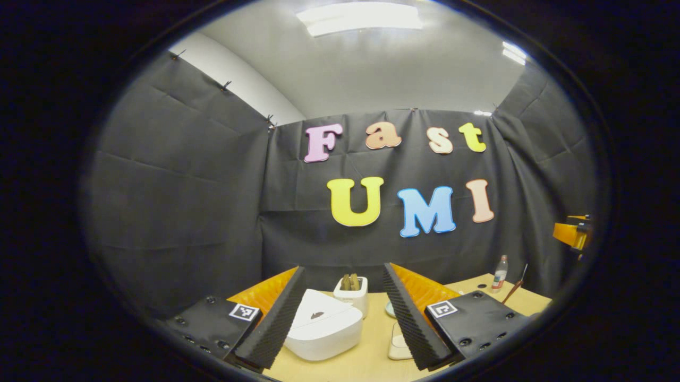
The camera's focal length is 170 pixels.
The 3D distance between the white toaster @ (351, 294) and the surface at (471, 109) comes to 132.8 inches.
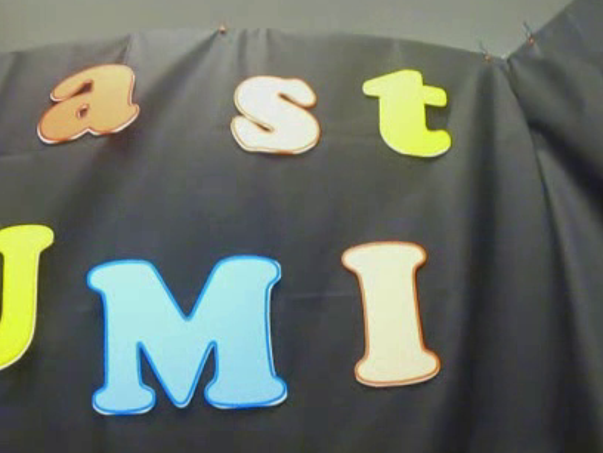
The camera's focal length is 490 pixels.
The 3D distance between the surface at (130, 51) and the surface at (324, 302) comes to 31.9 inches.
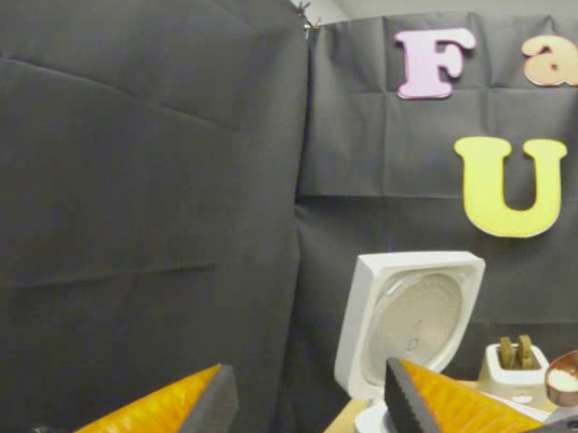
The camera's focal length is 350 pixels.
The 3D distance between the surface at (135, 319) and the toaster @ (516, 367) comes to 32.2 inches.
